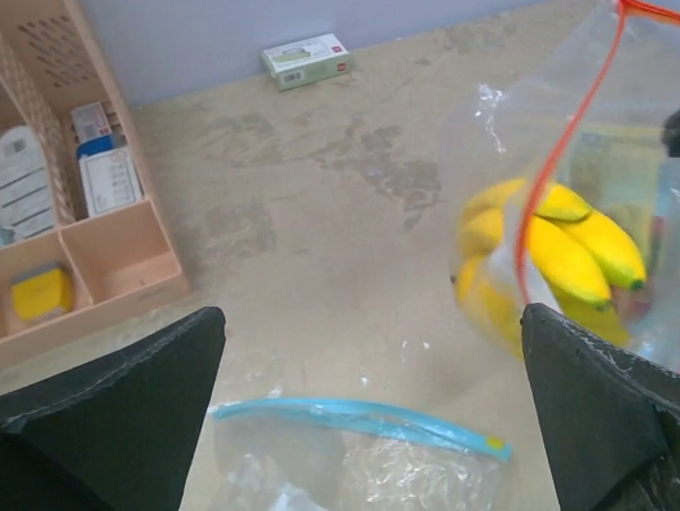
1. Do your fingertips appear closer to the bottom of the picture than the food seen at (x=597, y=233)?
Yes.
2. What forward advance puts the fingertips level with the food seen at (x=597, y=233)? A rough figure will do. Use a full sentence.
Measured along the approach axis, the fingertips are short of the food seen at (x=597, y=233) by 105 mm.
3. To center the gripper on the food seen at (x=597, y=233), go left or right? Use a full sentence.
To line up with the food seen at (x=597, y=233), the gripper must shift right.
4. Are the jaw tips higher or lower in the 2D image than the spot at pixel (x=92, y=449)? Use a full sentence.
In the 2D image, the jaw tips appear higher than the spot at pixel (x=92, y=449).
